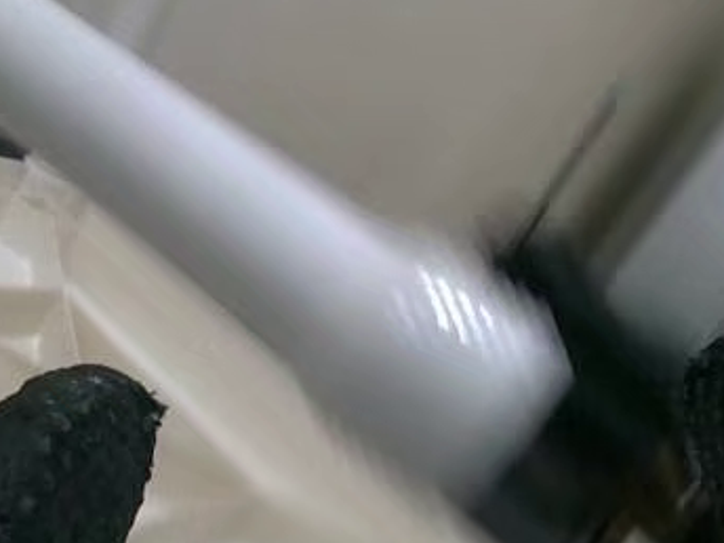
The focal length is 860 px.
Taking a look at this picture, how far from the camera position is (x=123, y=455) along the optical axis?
89mm

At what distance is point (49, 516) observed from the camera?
70 millimetres

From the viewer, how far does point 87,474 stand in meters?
0.079

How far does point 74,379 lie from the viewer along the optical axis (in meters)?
0.089

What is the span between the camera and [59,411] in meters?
0.081

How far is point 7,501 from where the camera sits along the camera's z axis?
0.217 ft

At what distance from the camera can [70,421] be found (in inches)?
3.13
